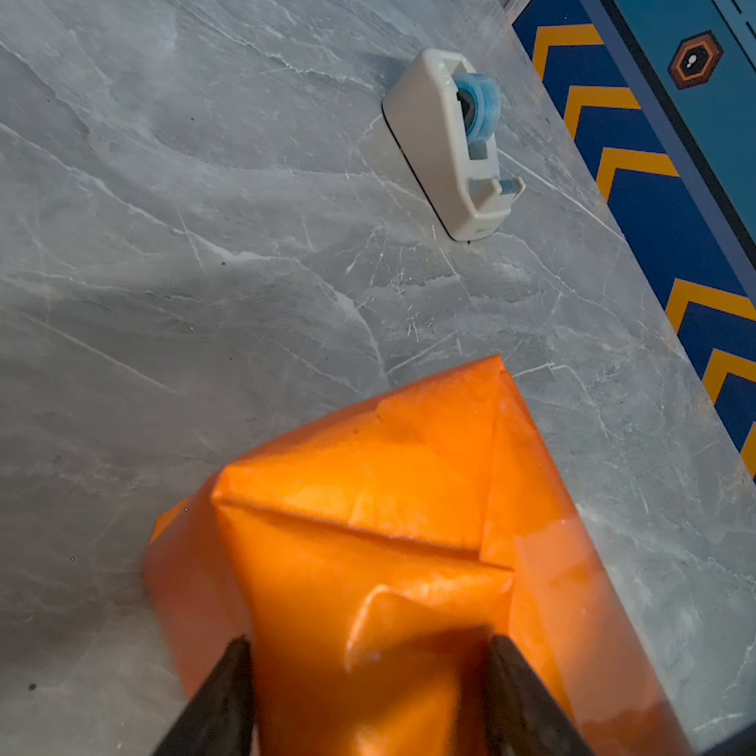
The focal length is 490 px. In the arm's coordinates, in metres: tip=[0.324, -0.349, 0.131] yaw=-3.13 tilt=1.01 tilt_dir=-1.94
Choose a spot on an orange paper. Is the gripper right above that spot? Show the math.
Orange paper: pixel (370, 505)
Going straight down, the gripper lands at: (366, 670)
Offset right in the picture ≈ -0.008 m
Offset up in the picture ≈ 0.026 m
Picture right, in the arm's axes = (cos(yaw), sin(yaw)) = (cos(-3.13), sin(-3.13)) = (-1.000, -0.012)
Picture up, in the arm's axes = (-sin(yaw), cos(yaw)) = (0.012, -1.000)
Move = offset right × picture right + offset up × picture up = -0.008 × (-1.000, -0.012) + 0.026 × (0.012, -1.000) = (0.008, -0.026) m
Goal = tip + move = (0.324, -0.349) + (0.008, -0.026) = (0.332, -0.375) m
Distance to move = √(0.008² + (-0.026)²) = 0.027 m
Lined up (within 0.02 m)? 0.027 ≥ 0.02, so no
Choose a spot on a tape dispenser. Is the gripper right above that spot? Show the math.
Tape dispenser: pixel (451, 144)
Going straight down, the gripper lands at: (366, 670)
Offset right in the picture ≈ 0.116 m
Offset up in the picture ≈ 0.288 m
Picture right, in the arm's axes = (cos(yaw), sin(yaw)) = (cos(-3.13), sin(-3.13)) = (-1.000, -0.012)
Picture up, in the arm's axes = (-sin(yaw), cos(yaw)) = (0.012, -1.000)
Move = offset right × picture right + offset up × picture up = 0.116 × (-1.000, -0.012) + 0.288 × (0.012, -1.000) = (-0.113, -0.289) m
Goal = tip + move = (0.324, -0.349) + (-0.113, -0.289) = (0.211, -0.638) m
Distance to move = √((-0.113)² + (-0.289)²) = 0.310 m
Lined up (within 0.02 m)? 0.310 ≥ 0.02, so no
